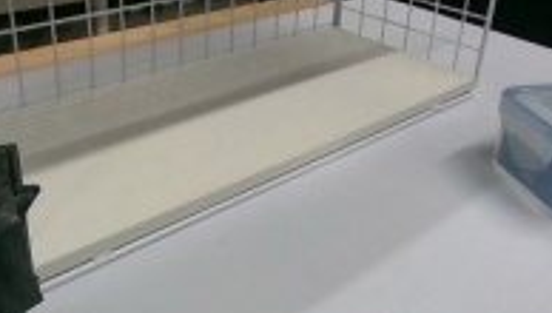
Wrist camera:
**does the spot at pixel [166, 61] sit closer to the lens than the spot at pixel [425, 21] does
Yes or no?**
Yes

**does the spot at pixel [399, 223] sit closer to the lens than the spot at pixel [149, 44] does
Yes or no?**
Yes

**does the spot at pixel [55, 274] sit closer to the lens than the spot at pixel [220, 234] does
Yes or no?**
Yes

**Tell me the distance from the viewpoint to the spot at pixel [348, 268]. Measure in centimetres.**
30.8 cm

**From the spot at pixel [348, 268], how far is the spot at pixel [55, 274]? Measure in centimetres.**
14.0 cm

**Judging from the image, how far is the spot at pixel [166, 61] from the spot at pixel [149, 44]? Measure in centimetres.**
4.5 cm

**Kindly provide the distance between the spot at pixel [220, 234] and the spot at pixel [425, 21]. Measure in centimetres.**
43.1 cm

